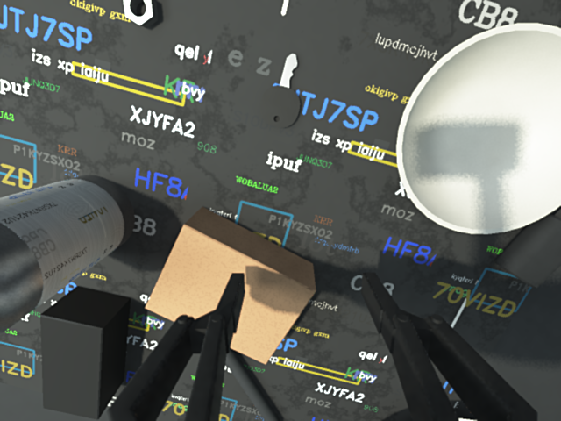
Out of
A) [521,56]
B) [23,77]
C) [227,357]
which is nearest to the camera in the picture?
[521,56]

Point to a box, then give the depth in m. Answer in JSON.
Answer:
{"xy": [210, 270], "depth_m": 0.191}

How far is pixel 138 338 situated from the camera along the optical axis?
0.260 metres

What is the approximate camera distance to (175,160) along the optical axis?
210mm

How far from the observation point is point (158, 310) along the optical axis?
0.666ft

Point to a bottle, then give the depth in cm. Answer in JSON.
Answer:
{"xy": [56, 239], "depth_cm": 15.3}

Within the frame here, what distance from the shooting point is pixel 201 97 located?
0.643 ft

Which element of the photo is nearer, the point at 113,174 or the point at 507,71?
the point at 507,71

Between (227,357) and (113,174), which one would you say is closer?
(113,174)

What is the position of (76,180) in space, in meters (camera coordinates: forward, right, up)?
(0.199, -0.137, 0.020)

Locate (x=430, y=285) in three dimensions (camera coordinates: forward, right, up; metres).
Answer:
(0.230, 0.116, -0.058)

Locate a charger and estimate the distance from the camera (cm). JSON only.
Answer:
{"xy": [534, 251], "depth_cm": 19.7}

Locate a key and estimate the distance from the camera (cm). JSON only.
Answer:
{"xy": [281, 99], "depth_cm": 19.1}

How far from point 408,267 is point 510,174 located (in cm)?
9.1

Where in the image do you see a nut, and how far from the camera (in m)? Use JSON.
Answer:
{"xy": [146, 17], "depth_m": 0.176}

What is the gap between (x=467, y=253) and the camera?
220 millimetres

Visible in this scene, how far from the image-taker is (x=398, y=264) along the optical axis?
22.6 centimetres

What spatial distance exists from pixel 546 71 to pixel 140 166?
25.8 centimetres

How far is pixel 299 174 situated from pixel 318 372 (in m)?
0.177

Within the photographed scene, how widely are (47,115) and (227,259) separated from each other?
0.160 metres

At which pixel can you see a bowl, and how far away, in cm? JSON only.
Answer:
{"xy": [486, 132], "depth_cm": 19.0}

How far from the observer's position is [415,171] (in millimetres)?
190

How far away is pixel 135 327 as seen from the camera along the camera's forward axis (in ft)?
0.841
